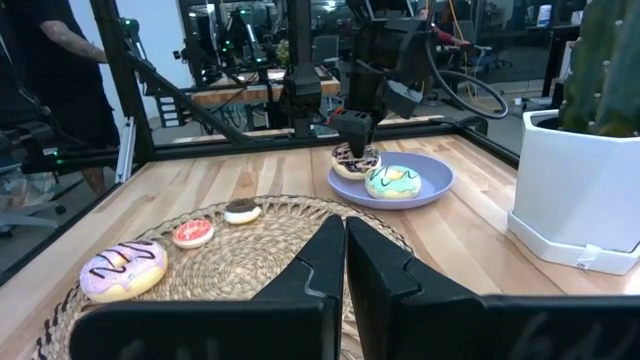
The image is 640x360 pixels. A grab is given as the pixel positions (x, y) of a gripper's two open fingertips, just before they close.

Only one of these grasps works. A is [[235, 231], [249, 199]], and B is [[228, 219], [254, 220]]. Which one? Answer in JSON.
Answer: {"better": "A", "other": "finger_hits_object"}

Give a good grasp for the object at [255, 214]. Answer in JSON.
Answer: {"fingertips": [[217, 220], [267, 209]]}

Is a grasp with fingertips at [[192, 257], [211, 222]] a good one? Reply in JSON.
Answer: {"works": true}

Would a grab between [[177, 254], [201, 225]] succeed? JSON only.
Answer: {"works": true}

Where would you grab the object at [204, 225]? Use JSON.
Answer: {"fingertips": [[166, 247], [222, 230]]}

